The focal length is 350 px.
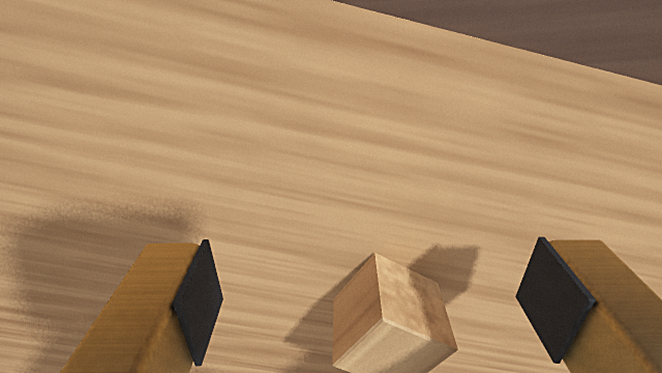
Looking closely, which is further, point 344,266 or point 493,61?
point 344,266

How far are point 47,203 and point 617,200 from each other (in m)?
0.173

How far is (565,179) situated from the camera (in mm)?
99

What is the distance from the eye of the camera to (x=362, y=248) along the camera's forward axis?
0.115 meters

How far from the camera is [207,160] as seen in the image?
0.099 meters

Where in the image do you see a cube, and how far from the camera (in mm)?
[390,321], 94 mm

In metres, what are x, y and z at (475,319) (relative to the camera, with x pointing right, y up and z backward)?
(0.055, -0.050, -0.132)

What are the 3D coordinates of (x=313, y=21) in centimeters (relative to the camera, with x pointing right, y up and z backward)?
(-0.4, 3.8, -7.9)

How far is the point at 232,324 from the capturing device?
0.451ft

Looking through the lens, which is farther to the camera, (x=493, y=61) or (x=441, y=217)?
(x=441, y=217)

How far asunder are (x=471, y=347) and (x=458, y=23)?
0.123 meters

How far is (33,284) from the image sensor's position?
12.8 cm

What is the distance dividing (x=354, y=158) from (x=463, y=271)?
58mm

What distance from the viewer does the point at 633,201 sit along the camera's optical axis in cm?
10.3

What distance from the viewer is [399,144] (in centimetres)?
9.5

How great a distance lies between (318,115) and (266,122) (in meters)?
0.014

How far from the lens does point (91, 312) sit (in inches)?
5.35
